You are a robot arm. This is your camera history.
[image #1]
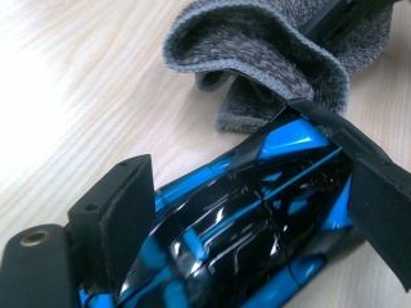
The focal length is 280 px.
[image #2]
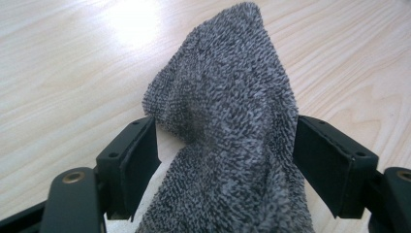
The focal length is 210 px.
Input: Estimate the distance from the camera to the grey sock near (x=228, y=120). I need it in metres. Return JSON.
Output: {"value_m": 0.090}
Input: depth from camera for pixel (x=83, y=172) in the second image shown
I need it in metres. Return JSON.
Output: {"value_m": 0.065}
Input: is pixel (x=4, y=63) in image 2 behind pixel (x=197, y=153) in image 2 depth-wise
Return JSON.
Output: {"value": true}
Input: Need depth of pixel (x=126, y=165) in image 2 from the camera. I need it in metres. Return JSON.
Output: {"value_m": 0.068}
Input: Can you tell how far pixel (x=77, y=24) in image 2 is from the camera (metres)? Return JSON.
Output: {"value_m": 0.197}
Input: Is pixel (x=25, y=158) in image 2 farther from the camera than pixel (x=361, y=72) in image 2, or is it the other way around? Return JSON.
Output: {"value": "pixel (x=361, y=72) in image 2"}
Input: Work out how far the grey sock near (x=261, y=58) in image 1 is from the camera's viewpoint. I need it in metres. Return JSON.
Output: {"value_m": 0.144}
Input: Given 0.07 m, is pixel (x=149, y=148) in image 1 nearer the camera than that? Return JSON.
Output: {"value": false}
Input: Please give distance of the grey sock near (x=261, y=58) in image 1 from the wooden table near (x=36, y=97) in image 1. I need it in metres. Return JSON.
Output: {"value_m": 0.141}
